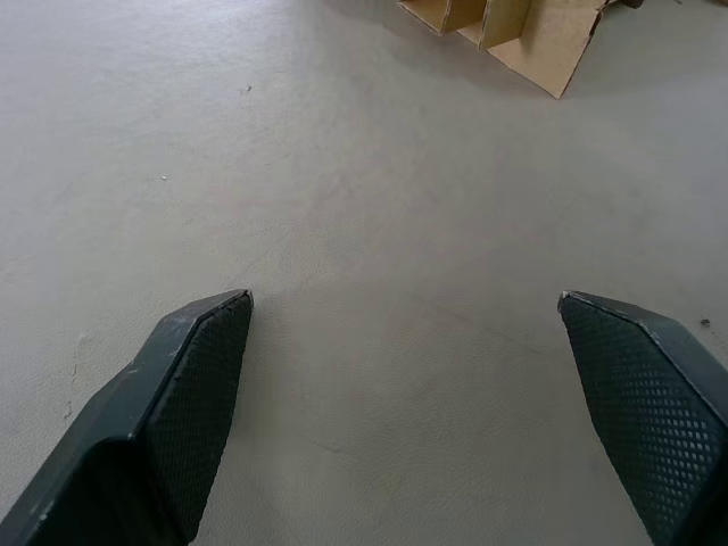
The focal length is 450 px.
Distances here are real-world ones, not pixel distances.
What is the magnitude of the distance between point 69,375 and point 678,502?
4.30 inches

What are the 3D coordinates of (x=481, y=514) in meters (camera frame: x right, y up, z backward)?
(0.022, -0.045, -0.084)

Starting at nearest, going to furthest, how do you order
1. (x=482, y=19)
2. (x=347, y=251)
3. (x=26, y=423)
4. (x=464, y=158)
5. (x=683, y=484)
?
(x=683, y=484), (x=26, y=423), (x=347, y=251), (x=464, y=158), (x=482, y=19)

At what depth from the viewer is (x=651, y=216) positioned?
0.432ft

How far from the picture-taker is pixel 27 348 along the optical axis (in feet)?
0.30

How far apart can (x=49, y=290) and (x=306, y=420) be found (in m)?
0.07

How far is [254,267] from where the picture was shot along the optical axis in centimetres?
11.1

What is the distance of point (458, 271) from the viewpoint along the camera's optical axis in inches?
4.54

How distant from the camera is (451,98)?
15.5cm

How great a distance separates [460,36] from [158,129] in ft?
0.39

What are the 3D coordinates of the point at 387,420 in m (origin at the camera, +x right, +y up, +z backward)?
(0.004, -0.030, -0.093)

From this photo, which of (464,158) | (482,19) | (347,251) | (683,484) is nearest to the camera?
(683,484)

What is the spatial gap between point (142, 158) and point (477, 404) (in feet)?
0.36

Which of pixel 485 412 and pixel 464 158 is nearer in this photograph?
pixel 485 412

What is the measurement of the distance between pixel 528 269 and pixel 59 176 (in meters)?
0.13

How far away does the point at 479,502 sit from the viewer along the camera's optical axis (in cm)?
8.5

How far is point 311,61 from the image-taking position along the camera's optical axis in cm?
15.9

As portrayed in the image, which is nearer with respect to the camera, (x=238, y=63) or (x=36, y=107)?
(x=36, y=107)

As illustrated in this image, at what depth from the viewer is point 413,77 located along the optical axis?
16.0 centimetres

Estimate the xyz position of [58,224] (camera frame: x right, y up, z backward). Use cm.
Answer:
(-7.7, 1.3, -11.1)

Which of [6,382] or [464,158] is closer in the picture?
[6,382]

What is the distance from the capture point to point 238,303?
0.09m

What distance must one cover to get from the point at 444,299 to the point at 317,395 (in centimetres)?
3.8
